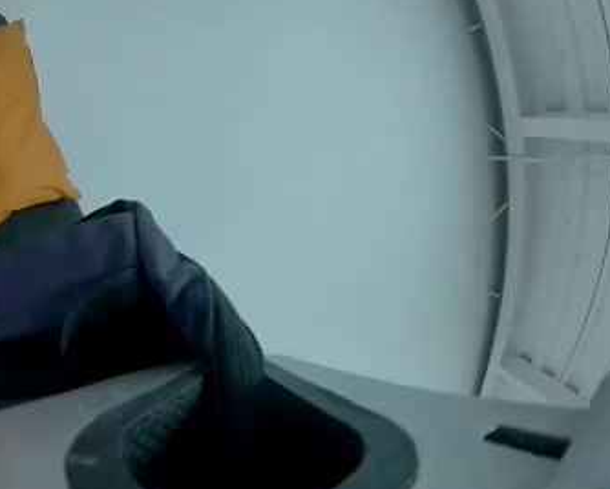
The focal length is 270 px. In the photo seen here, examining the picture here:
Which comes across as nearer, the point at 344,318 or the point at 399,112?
the point at 399,112

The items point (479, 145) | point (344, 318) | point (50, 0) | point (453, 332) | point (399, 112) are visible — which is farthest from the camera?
point (453, 332)

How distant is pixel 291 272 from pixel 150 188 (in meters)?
0.624

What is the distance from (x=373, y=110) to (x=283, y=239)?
2.133 feet

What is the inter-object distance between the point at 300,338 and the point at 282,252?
44.6 cm

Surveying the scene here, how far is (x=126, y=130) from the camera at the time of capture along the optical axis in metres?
0.663

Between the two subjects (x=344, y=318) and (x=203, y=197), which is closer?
(x=203, y=197)

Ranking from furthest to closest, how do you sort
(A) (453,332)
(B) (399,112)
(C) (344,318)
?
(A) (453,332) → (C) (344,318) → (B) (399,112)

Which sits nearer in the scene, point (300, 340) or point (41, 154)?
point (41, 154)

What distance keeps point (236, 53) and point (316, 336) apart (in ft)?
3.977

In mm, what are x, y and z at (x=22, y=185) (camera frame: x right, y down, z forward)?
(-613, -126, 395)

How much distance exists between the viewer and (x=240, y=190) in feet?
2.970

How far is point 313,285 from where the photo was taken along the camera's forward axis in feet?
3.902

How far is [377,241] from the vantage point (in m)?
1.301

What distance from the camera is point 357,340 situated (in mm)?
1454

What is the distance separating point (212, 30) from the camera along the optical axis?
0.697 meters

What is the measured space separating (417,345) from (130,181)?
1871 mm

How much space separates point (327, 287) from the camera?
4.043 ft

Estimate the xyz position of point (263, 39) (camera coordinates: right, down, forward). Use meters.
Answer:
(-0.103, -0.695, 0.789)

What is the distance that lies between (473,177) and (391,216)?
2.358 feet

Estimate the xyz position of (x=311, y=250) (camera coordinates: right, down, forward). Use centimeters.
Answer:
(2.6, 2.6, 112.8)

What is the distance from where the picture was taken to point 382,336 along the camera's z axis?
155.8 cm

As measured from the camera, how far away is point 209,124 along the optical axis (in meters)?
0.787
